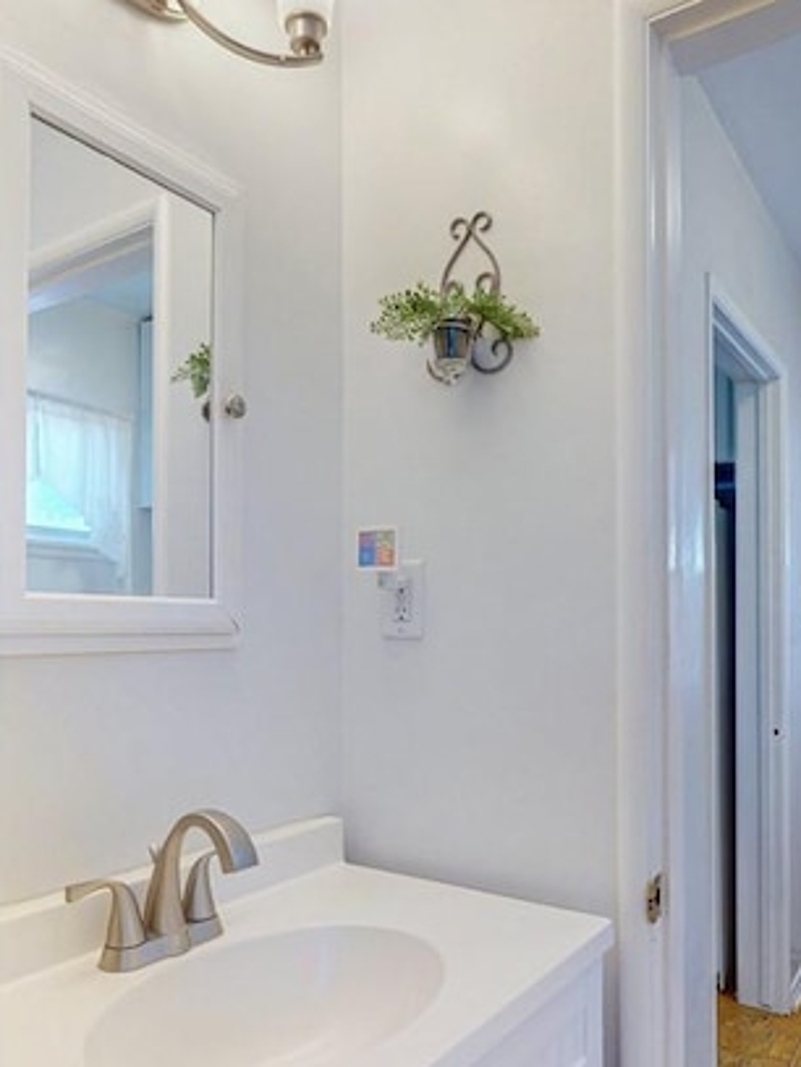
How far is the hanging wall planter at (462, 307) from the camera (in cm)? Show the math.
Edge pixels: (491, 216), (379, 337)
Actual size ≈ 24.9 cm
Size in the image = √((491 − 379)² + (337 − 216)²) = 165 px
Focal length ≈ 810 px
Depth = focal length × actual size ÷ size in the image = 810 × 24.9 ÷ 165 = 122.2 cm
